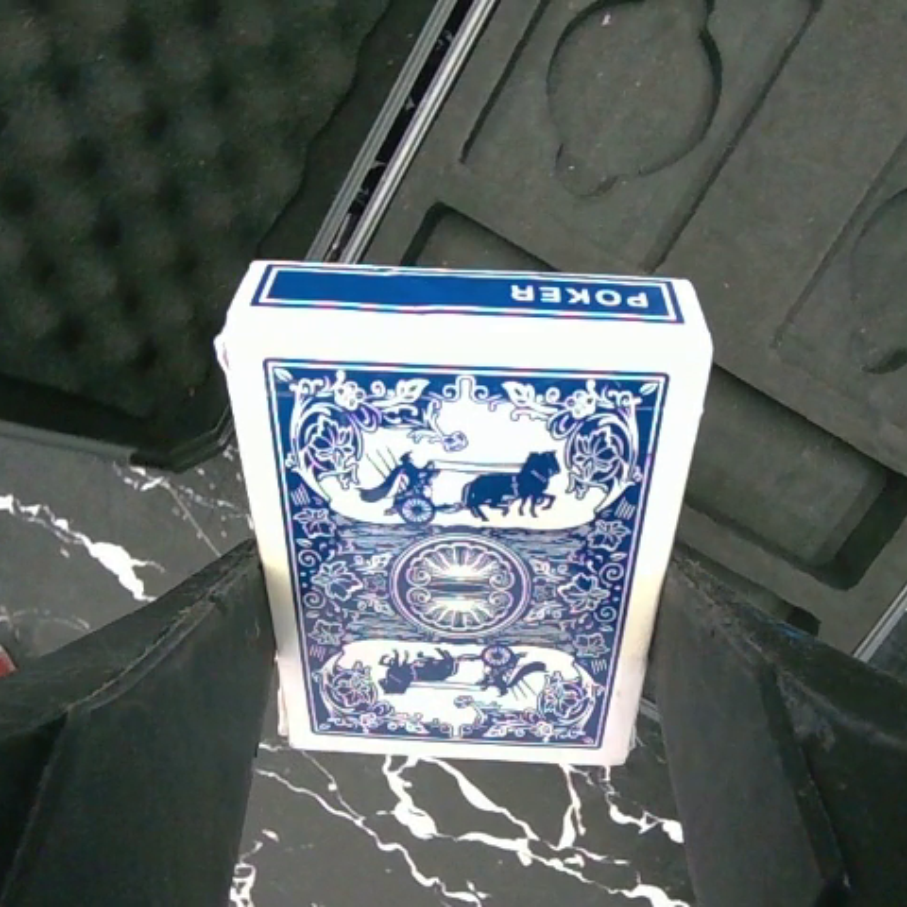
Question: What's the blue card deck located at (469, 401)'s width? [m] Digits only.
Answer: 0.063

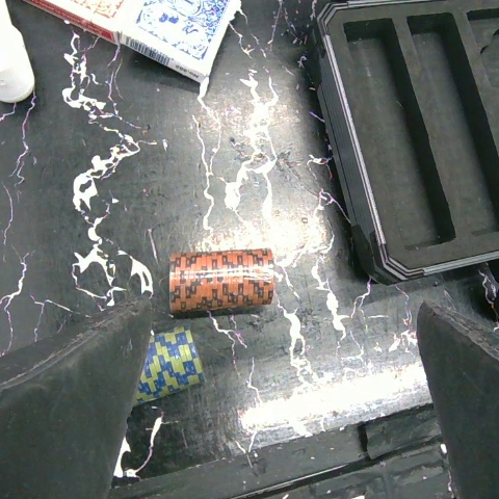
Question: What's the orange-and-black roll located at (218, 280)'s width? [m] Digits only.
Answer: 0.037

